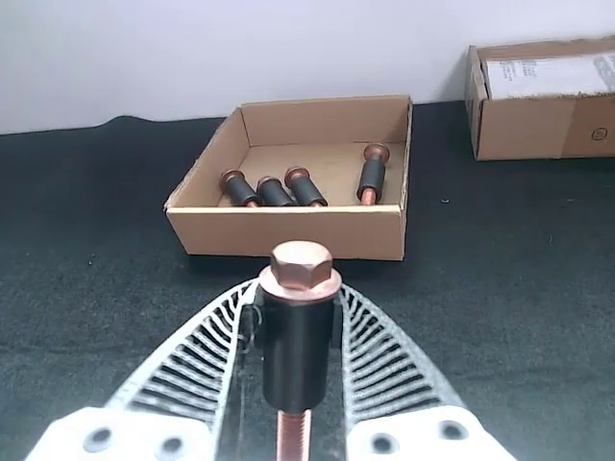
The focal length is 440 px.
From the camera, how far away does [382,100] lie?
0.37 m

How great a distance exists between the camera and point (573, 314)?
0.23m

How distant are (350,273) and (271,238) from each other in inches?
2.23

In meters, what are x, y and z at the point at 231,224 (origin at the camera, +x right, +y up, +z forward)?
(-0.049, 0.001, 0.285)

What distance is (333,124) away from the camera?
0.39 meters

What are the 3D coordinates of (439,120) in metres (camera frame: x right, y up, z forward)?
(0.131, 0.103, 0.428)

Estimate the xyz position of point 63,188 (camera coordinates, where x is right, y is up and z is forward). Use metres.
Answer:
(-0.260, 0.040, 0.473)

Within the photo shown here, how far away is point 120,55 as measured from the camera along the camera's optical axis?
47.0 cm

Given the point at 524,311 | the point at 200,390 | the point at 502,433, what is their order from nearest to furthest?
1. the point at 200,390
2. the point at 502,433
3. the point at 524,311

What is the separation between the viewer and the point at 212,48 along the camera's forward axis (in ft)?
1.48

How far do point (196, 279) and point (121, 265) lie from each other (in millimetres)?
76

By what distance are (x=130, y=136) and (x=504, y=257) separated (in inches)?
17.69

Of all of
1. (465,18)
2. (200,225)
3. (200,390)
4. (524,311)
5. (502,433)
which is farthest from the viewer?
(465,18)

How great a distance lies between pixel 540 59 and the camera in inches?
15.87

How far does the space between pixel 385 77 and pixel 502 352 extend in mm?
306

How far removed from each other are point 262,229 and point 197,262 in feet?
0.26

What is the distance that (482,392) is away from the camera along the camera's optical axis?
0.21 m

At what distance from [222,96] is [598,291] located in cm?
39.3

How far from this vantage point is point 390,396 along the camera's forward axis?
87 millimetres

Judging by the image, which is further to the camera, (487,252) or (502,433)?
(487,252)

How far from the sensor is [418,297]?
26.2 cm

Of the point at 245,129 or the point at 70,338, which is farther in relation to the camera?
the point at 245,129

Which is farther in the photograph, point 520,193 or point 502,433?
point 520,193
